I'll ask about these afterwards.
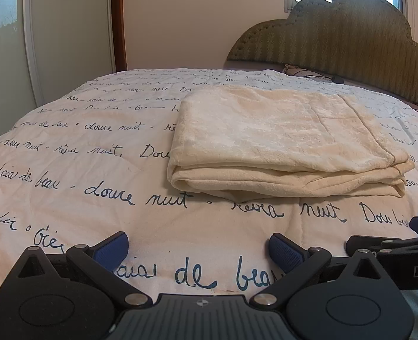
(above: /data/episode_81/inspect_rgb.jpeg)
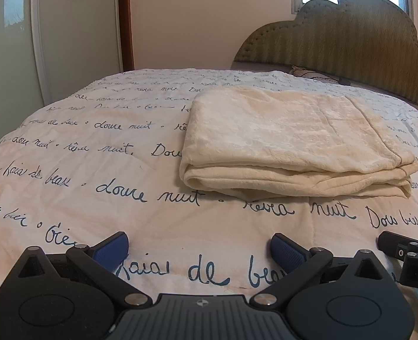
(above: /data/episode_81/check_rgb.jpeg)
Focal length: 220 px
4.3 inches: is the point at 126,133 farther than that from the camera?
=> yes
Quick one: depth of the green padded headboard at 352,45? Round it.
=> 44 inches
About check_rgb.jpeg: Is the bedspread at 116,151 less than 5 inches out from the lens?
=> no
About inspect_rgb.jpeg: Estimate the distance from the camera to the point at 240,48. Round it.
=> 52 inches
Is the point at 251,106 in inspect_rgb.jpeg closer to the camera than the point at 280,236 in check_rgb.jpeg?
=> no
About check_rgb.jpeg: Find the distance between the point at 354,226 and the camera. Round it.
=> 6 inches
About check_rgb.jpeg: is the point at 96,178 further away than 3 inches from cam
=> yes
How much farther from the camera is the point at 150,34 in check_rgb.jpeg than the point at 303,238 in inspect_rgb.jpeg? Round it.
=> 47 inches
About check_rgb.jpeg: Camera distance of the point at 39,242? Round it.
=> 5 inches
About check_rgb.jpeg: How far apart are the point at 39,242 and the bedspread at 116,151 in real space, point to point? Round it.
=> 5 inches
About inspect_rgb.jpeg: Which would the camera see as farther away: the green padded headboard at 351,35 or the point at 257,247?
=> the green padded headboard at 351,35
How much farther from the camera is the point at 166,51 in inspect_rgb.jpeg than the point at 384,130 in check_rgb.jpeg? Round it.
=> 46 inches
